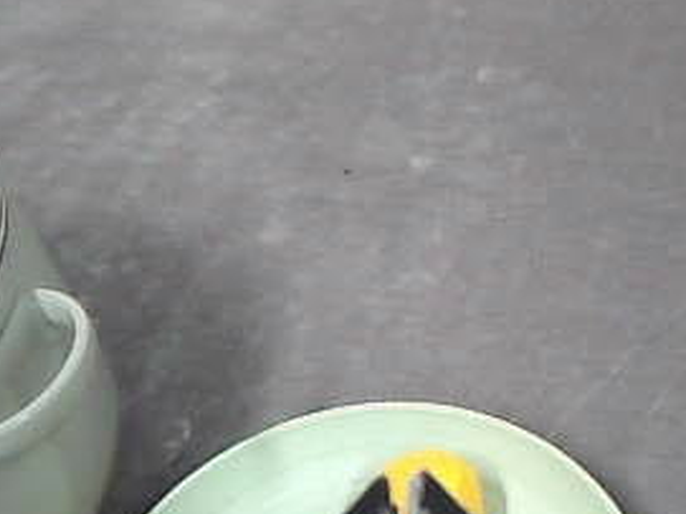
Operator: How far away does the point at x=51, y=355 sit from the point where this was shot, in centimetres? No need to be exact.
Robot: About 39 centimetres.
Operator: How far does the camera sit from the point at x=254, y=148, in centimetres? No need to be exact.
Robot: About 64 centimetres.
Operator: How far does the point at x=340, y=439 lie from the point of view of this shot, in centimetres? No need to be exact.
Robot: About 45 centimetres.
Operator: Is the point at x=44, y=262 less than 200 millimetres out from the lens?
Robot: No.
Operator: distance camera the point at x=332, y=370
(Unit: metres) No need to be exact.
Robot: About 0.50 metres.
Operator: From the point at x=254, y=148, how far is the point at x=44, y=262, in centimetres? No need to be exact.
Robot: About 24 centimetres.
